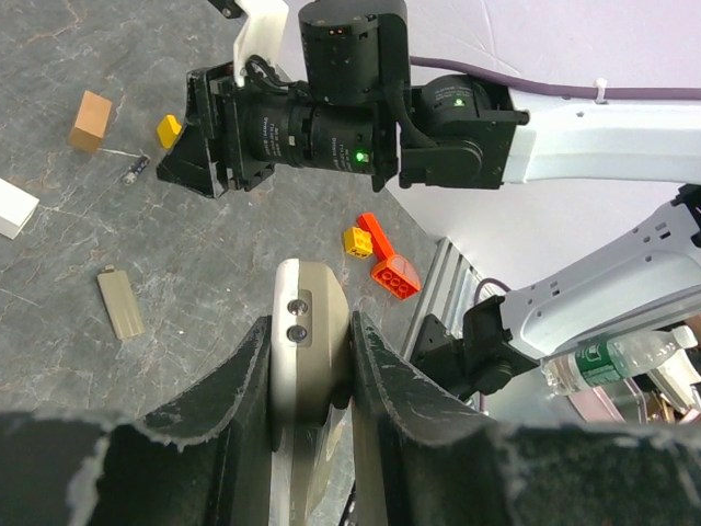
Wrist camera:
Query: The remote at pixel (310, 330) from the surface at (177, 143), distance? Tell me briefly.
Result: It's about 0.321 m.
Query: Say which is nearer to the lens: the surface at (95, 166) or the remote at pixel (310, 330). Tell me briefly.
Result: Looks like the remote at pixel (310, 330).
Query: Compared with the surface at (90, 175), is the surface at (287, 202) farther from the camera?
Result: yep
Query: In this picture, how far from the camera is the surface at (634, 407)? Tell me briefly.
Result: 1.009 m from the camera.
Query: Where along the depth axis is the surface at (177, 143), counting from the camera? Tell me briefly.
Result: Around 0.386 m.
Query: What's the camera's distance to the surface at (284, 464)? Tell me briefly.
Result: Somewhere near 0.117 m.
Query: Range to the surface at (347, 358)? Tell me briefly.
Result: 0.125 m or so.
